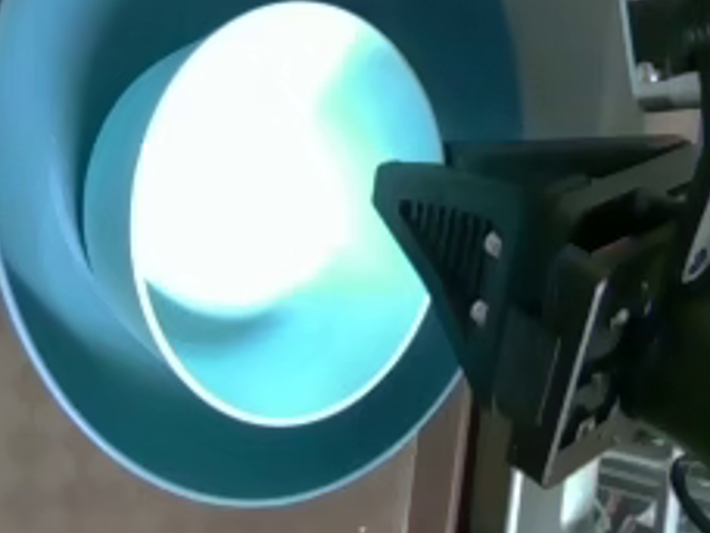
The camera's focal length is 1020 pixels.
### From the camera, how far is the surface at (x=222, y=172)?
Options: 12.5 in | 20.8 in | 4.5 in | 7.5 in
12.5 in

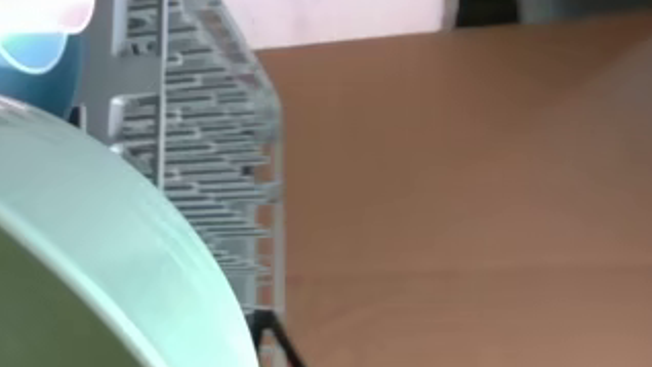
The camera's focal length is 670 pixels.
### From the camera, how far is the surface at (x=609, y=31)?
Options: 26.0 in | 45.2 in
45.2 in

